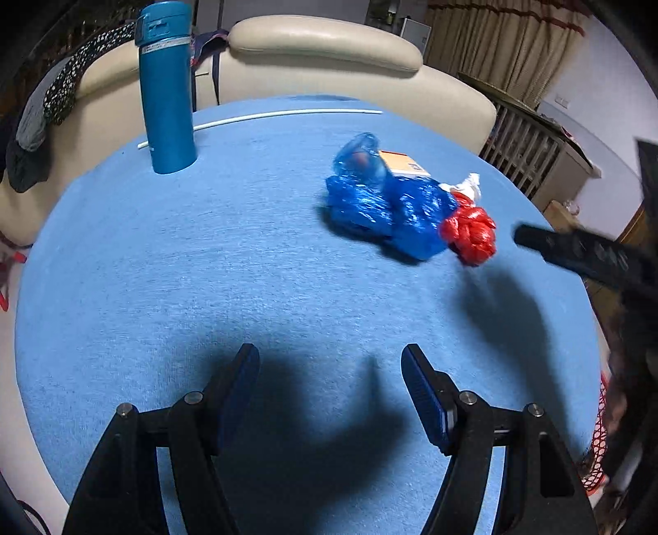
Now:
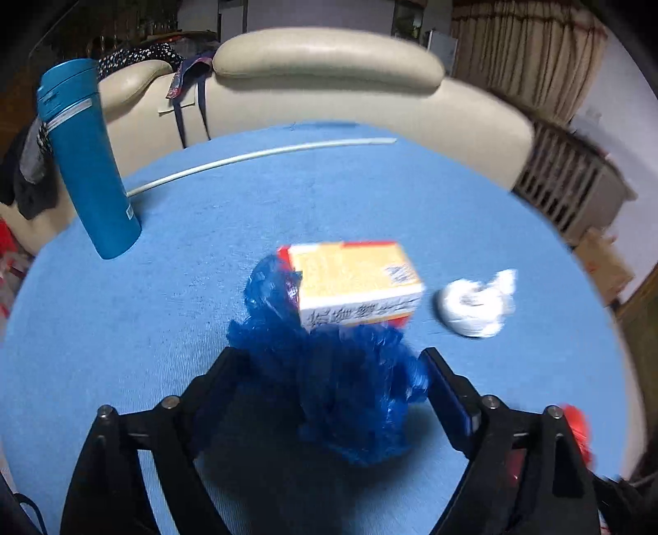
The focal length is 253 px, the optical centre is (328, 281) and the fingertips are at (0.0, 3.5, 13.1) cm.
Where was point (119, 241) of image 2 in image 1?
[182, 159]
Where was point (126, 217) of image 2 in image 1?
[192, 141]
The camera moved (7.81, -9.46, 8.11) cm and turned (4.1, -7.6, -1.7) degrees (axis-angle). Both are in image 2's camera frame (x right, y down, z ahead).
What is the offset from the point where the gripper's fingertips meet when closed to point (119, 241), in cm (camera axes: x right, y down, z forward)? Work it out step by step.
Same point in image 1: (182, 159)
Lens distortion: too large to triangulate
Depth: about 19.7 cm
Right of the camera: about -22.1 cm
Down from the camera: about -4.2 cm
Offset = (right, down, depth) - fingertips = (-22.1, -4.2, 19.7) - (0.0, 3.5, 13.1) = (-22.1, -7.7, 6.6) cm
Between the fingers? no
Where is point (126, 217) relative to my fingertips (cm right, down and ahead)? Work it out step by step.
Same point in image 1: (192, 141)
Lens distortion: too large to triangulate
Depth: about 19.8 cm
Right of the camera: about -21.4 cm
Down from the camera: about -6.7 cm
Offset = (right, down, depth) - fingertips = (-21.4, -6.7, 19.8) - (0.0, 3.5, 13.1) = (-21.4, -10.2, 6.7) cm
Between the fingers? no
